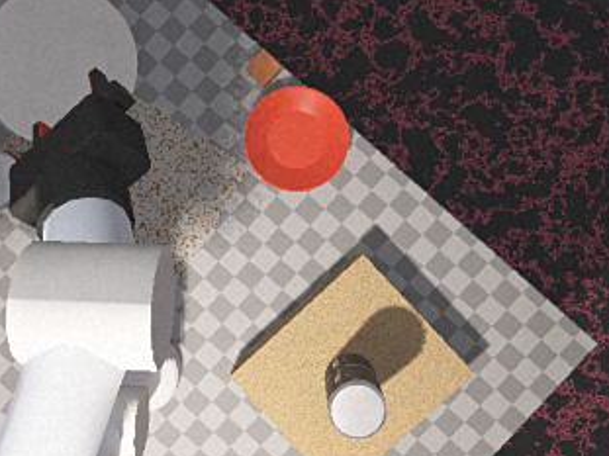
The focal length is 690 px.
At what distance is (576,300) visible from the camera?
1856 millimetres

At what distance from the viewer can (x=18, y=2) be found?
0.90m

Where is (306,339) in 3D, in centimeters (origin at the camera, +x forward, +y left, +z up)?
(90.0, -0.1, -14.3)

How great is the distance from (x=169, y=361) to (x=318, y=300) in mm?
218

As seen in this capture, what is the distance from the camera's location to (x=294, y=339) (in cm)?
90.0

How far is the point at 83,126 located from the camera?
49.6cm

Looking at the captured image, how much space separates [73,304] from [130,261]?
0.135 ft

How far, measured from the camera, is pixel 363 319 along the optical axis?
2.947 ft

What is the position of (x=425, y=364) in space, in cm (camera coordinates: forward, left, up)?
(90.4, -15.4, -17.4)

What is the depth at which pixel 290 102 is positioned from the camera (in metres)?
0.92

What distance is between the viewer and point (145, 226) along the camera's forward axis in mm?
941

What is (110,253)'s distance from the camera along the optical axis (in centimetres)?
41.8

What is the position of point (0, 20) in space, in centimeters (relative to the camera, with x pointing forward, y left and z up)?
(89.9, 41.5, 28.3)

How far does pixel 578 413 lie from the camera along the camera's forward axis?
188.2cm
